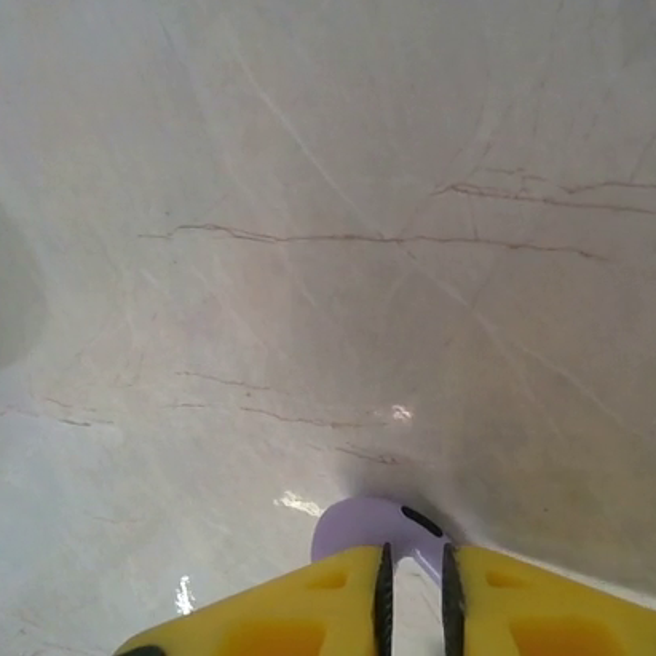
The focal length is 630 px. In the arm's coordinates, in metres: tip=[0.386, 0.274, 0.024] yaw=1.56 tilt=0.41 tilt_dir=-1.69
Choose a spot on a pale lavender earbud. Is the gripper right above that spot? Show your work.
Pale lavender earbud: at (361, 524)
Where the gripper would land: (437, 540)
Error right in the image ≈ -0.014 m
Error up in the image ≈ -0.001 m
Image right, in the arm's axes = (cos(yaw), sin(yaw)) = (cos(1.56), sin(1.56)) = (0.011, 1.000)
Image up, in the arm's axes = (-sin(yaw), cos(yaw)) = (-1.000, 0.011)
Move = error right × image right + error up × image up = -0.014 × (0.011, 1.000) + (-0.001) × (-1.000, 0.011) = (0.001, -0.014) m
New position = tip + move = (0.386, 0.274) + (0.001, -0.014) = (0.387, 0.260) m
Length of the move = √(0.001² + (-0.014)²) = 0.014 m
Lined up (within 0.02 m)? 0.014 < 0.02, so yes
